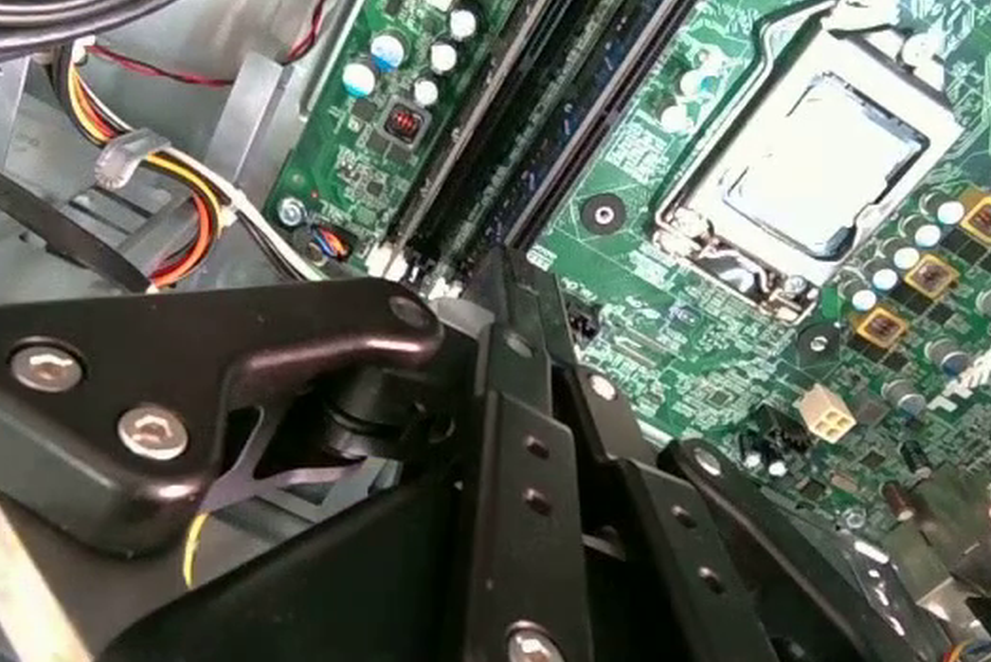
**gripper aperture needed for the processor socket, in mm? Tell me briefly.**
Somewhere near 51 mm.

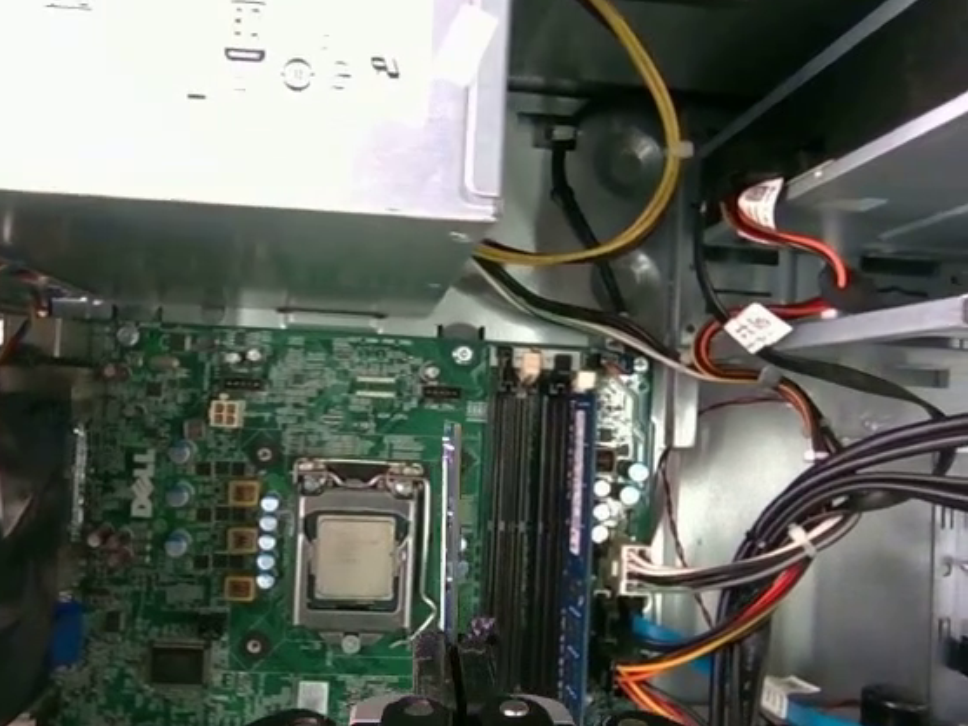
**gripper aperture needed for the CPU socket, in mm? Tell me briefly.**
Somewhere near 45 mm.

